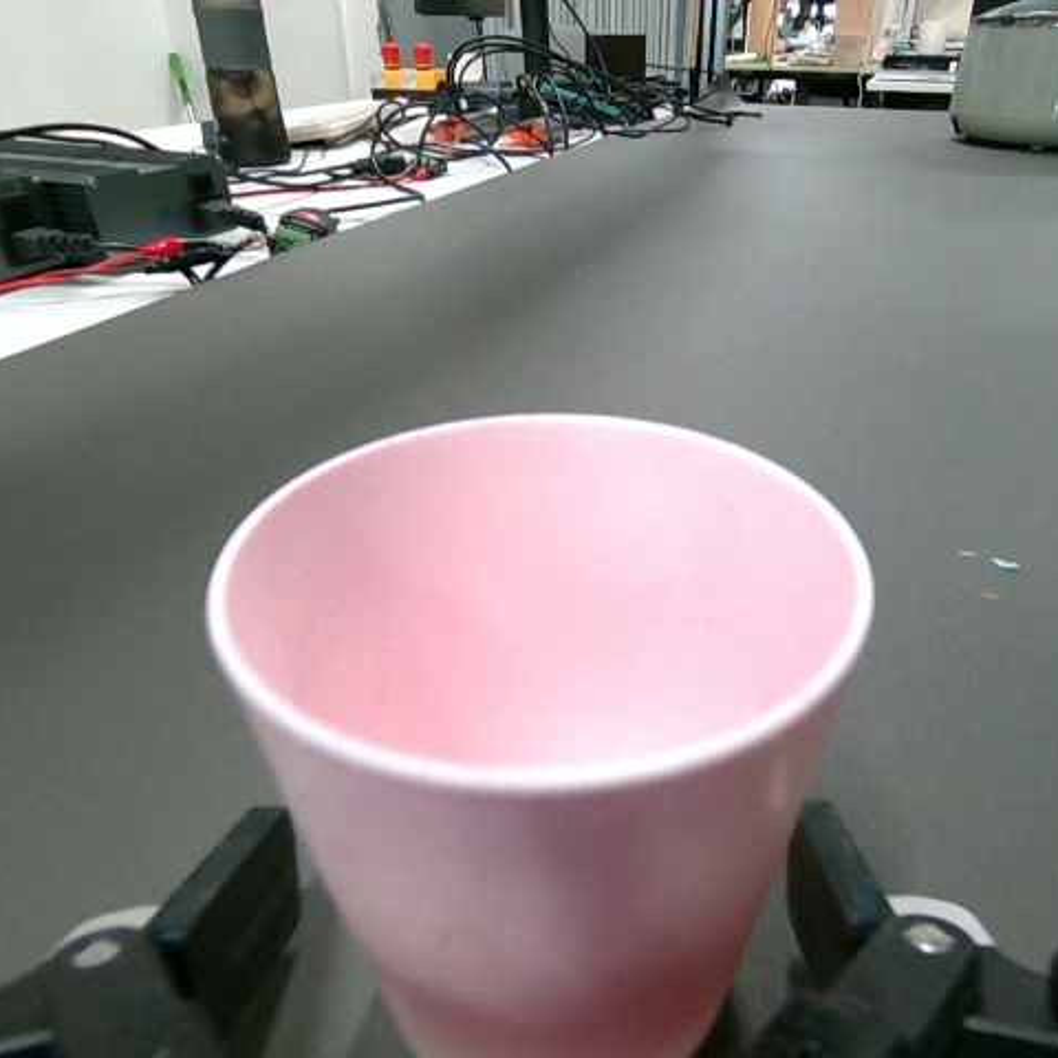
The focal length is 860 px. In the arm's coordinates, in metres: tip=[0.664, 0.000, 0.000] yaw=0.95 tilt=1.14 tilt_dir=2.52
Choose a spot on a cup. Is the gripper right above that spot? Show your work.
Cup: pixel (549, 728)
Going straight down, the gripper lands at: (546, 861)
Error right in the image ≈ 0.001 m
Error up in the image ≈ 0.009 m
Image right, in the arm's axes = (cos(yaw), sin(yaw)) = (cos(0.95), sin(0.95)) = (0.582, 0.813)
Image up, in the arm's axes = (-sin(yaw), cos(yaw)) = (-0.813, 0.582)
Move = error right × image right + error up × image up = 0.001 × (0.582, 0.813) + 0.009 × (-0.813, 0.582) = (-0.007, 0.006) m
Target = tip + move = (0.664, 0.000) + (-0.007, 0.006) = (0.657, 0.006) m
Distance to move = √((-0.007)² + 0.006²) = 0.009 m
Lined up (within 0.02 m)? 0.009 < 0.02, so yes
